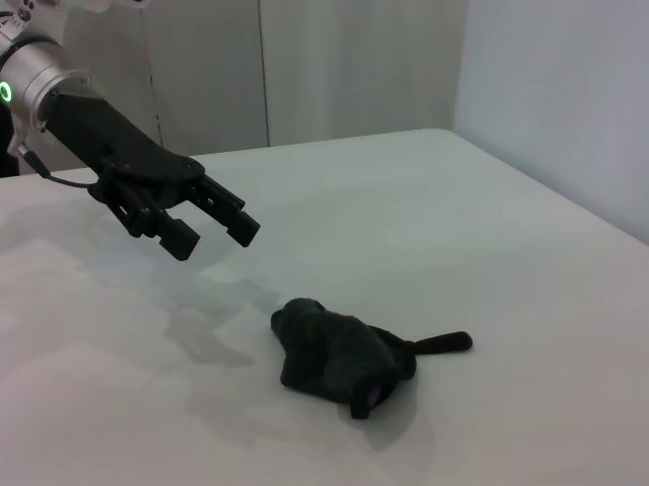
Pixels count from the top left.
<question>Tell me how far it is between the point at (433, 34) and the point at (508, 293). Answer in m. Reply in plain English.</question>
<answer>Measured in 3D, the distance from the point at (433, 34) to the point at (508, 293) is 0.701 meters.</answer>
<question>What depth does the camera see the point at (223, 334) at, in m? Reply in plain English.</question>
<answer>The distance between the lens and the point at (223, 334) is 0.438 meters.</answer>
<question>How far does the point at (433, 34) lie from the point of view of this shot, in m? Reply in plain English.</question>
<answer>The point at (433, 34) sits 1.069 meters from the camera.</answer>
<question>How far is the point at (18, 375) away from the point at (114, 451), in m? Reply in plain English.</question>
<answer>The distance of the point at (18, 375) from the point at (114, 451) is about 0.100 meters.</answer>
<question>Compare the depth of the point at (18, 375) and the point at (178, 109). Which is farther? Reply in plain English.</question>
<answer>Measured from the camera, the farther of the point at (18, 375) and the point at (178, 109) is the point at (178, 109).</answer>
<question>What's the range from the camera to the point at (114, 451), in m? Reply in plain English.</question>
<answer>The depth of the point at (114, 451) is 0.343 meters.</answer>
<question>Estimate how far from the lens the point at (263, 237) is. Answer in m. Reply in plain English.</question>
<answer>Along the camera's viewing axis, the point at (263, 237) is 0.568 meters out.</answer>
